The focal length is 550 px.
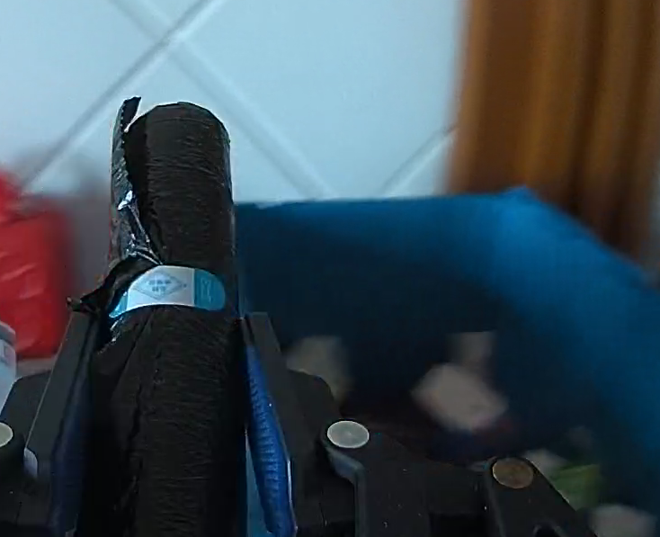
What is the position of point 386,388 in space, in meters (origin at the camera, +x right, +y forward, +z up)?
(0.078, 0.714, -0.155)

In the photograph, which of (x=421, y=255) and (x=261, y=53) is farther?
(x=261, y=53)

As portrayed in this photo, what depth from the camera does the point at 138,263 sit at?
0.11 m

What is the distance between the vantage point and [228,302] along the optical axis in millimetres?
109

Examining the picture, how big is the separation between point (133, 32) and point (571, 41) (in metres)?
0.66

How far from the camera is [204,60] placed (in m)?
0.72

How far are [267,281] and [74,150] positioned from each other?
36.2cm

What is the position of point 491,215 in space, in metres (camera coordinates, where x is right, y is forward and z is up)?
(0.202, 0.668, 0.058)

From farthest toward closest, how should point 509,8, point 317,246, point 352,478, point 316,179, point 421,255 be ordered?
point 316,179
point 509,8
point 421,255
point 317,246
point 352,478

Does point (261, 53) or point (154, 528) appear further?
point (261, 53)

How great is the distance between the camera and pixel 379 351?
687 mm

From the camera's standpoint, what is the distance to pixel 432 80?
0.86m

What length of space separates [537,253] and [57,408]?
60.4 centimetres

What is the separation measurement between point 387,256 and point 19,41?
55.8cm

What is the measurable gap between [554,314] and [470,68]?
38.6 cm

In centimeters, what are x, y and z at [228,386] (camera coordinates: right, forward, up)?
(-1.8, 10.0, -2.2)

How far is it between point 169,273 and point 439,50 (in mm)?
843

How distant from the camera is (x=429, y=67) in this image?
0.85 m

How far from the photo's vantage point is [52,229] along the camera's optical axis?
602 millimetres

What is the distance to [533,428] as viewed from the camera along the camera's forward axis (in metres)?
0.59

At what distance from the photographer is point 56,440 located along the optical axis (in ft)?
0.24

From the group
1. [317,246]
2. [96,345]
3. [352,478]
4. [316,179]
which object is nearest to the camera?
[352,478]
